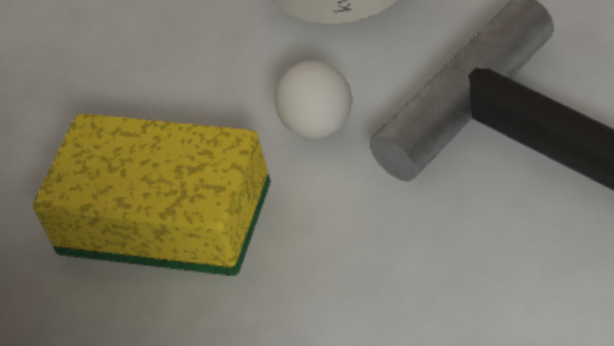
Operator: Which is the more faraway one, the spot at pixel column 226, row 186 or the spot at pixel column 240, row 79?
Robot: The spot at pixel column 240, row 79.
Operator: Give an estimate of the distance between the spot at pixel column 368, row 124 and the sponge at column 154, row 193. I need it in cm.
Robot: Best guess: 11.5 cm.
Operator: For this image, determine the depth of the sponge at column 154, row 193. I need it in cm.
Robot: Estimated at 56.3 cm.
